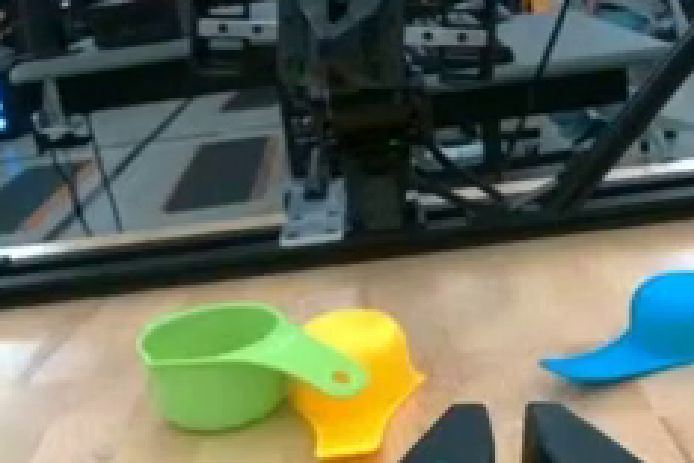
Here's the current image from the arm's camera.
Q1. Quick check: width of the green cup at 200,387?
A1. 9 centimetres

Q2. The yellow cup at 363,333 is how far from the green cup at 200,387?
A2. 9 centimetres

